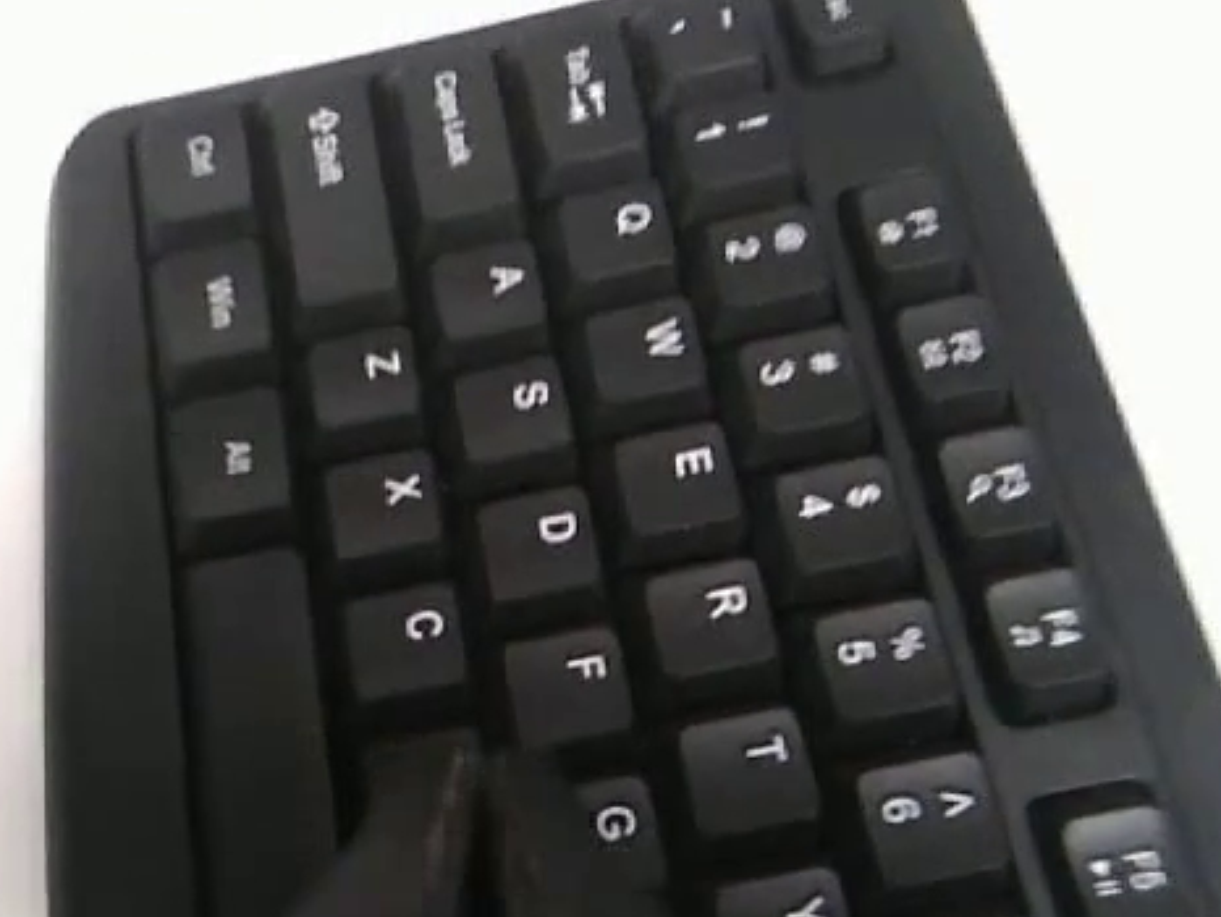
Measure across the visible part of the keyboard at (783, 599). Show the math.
Real size ≈ 14.4 cm
Edge pixels: (48, 599), (1188, 599)
Apparent size = 1188 − 48 = 1140 px
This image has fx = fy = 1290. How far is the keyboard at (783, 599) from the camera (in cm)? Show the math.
Distance from the camera = focal length × real size / apparent size = 1290 × 14.4 / 1140 = 16.3 cm
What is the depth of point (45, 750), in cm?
17.1
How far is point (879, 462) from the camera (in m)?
0.164
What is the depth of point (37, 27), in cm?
22.0
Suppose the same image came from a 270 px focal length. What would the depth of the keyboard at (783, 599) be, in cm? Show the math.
Distance from the camera = focal length × real size / apparent size = 270 × 14.4 / 1140 = 3.4 cm
